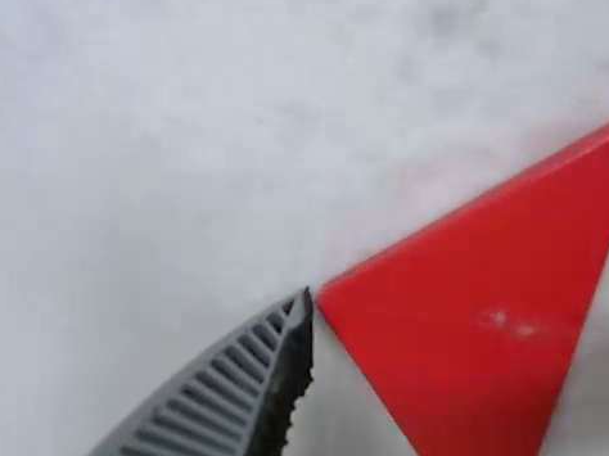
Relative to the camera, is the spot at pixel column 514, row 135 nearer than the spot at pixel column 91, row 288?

Yes.

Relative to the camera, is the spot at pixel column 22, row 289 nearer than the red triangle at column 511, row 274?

No.

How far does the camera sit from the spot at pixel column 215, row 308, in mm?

Approx. 124 mm.

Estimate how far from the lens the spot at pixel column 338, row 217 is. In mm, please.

Approx. 112 mm.

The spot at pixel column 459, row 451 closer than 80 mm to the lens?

No.

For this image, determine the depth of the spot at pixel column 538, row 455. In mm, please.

Approx. 116 mm.

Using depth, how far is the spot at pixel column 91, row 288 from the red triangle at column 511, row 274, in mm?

Approx. 88 mm.

